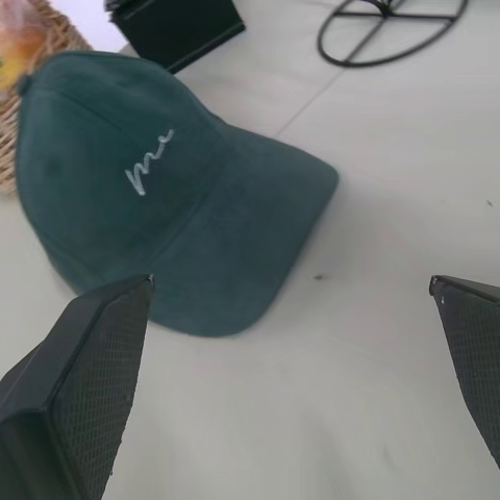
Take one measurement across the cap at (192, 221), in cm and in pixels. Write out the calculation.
Actual span ≈ 19.2 cm
Opposite edges: (20, 124), (287, 274)
Span in pixels = √((287 − 20)² + (274 − 124)²) = 306 px
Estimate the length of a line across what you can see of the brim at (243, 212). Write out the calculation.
Actual span ≈ 14.8 cm
Opposite edges: (179, 330), (282, 144)
Span in pixels = √((282 − 179)² + (330 − 144)²) = 213 px
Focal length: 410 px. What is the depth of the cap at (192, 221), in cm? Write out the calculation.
Distance = focal length × actual span / span in pixels = 410 × 19.2 / 306 = 25.7 cm
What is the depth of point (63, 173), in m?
0.24
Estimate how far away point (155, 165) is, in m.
0.24
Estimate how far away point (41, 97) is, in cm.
24.6
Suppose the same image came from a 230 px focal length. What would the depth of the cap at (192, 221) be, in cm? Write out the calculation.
Distance = focal length × actual span / span in pixels = 230 × 19.2 / 306 = 14.4 cm
